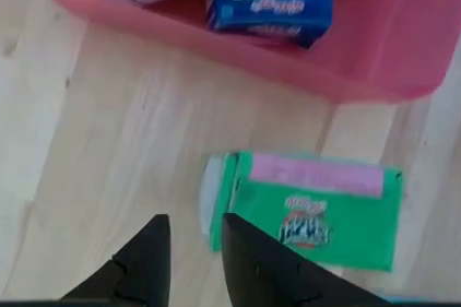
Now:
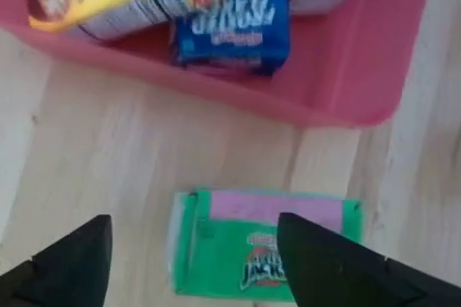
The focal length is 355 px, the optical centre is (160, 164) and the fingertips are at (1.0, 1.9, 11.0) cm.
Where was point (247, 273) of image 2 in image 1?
[283, 235]
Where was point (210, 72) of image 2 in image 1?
[246, 40]
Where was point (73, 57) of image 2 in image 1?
[110, 20]
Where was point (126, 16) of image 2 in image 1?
out of view
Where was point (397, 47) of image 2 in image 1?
[447, 19]
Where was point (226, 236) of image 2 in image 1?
[264, 199]
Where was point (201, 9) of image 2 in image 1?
out of view
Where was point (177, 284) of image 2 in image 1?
[213, 245]
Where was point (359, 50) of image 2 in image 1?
[404, 23]
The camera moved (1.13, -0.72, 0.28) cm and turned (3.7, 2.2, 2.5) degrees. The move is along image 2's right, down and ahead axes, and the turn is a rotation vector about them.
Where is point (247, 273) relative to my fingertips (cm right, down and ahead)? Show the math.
Match in image 1: (283, 235)
Lens distortion: small
Without the rotation = (283, 235) rotated by (-3.7, -2.2, -2.5) degrees = (273, 253)
Parallax in x = 273 - 247 = 26 px
Pixels from centre = 273 - 160 = 113 px
Depth = (focal length * move right - pixels from centre * move ahead) / parallax = (355 * 1.13 - 113 * 0.28) / 26 = (401.15 - 31.64) / 26 = 369.51 / 26 = 14.2 cm
Right of the camera = (x - centre x) * depth / focal length = (247 - 160) * 14.2 / 355 = 3.5 cm
Down from the camera = (y - centre y) * depth / focal length = (273 - 164) * 14.2 / 355 = 4.4 cm
From the fingertips = (right, down, depth) - fingertips = (3.5, 4.4, 14.2) - (1.0, 1.9, 11.0) = (2.5, 2.5, 3.2) cm
Between the fingers? no
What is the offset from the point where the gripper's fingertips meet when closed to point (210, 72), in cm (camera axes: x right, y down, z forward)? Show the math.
Match in image 1: (246, 40)
Lens distortion: small
Without the rotation = (246, 40) rotated by (-3.7, -2.2, -2.5) degrees = (225, 63)
Parallax in x = 225 - 210 = 15 px
Pixels from centre = 225 - 160 = 65 px
Depth = (focal length * move right - pixels from centre * move ahead) / parallax = (355 * 1.13 - 65 * 0.28) / 15 = (401.15 - 18.2) / 15 = 382.95 / 15 = 25.5 cm
Right of the camera = (x - centre x) * depth / focal length = (210 - 160) * 25.5 / 355 = 3.6 cm
Down from the camera = (y - centre y) * depth / focal length = (72 - 164) * 25.5 / 355 = -6.6 cm
From the fingertips = (right, down, depth) - fingertips = (3.6, -6.6, 25.5) - (1.0, 1.9, 11.0) = (2.6, -8.5, 14.5) cm
Between the fingers? no
